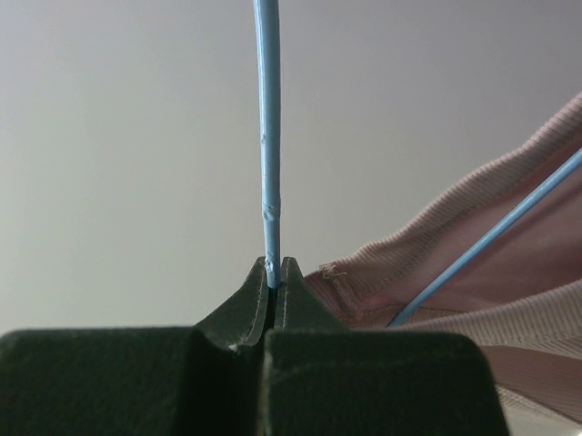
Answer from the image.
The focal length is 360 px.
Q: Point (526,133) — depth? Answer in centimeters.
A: I'd say 26 cm.
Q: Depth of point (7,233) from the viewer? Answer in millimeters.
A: 407 mm.
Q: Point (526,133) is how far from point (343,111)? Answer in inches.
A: About 5 in, straight-line.
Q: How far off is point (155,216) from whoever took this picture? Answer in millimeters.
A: Around 366 mm.
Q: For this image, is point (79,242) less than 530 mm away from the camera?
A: yes
